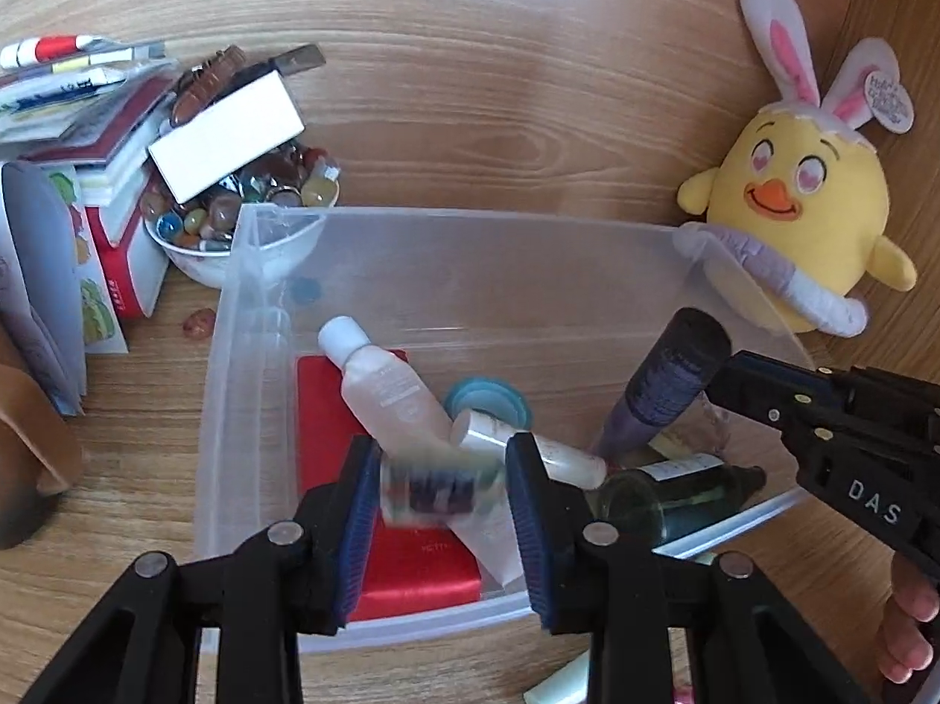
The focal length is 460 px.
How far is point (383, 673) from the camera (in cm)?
12.9
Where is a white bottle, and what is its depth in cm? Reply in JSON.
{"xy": [383, 388], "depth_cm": 18.5}
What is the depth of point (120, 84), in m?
0.13
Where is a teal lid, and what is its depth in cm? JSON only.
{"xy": [491, 399], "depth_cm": 19.4}
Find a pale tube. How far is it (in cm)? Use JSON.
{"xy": [558, 693], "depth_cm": 11.9}
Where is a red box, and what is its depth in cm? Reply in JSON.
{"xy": [327, 417], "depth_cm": 18.5}
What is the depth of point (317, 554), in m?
0.07
